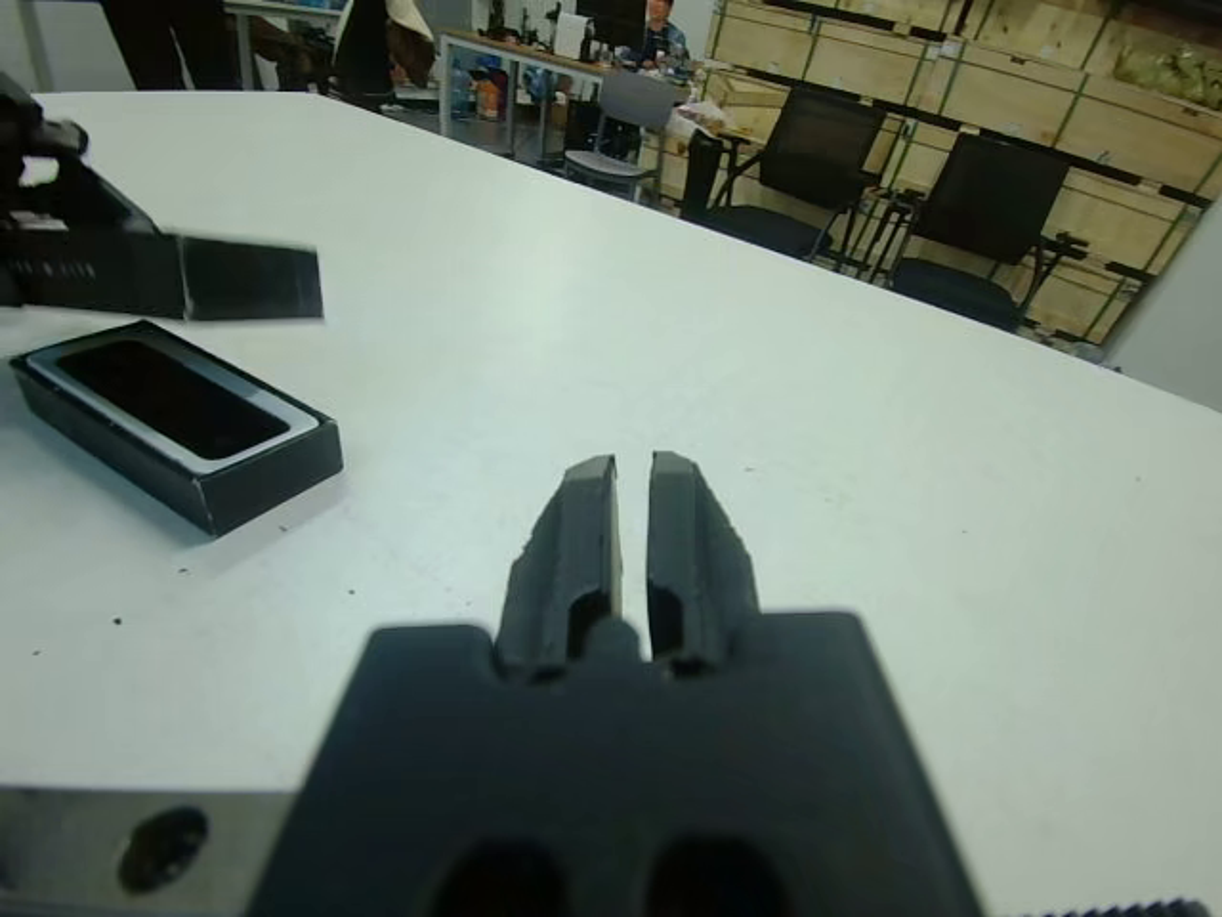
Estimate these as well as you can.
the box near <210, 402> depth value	0.190 meters
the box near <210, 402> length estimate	0.106 meters
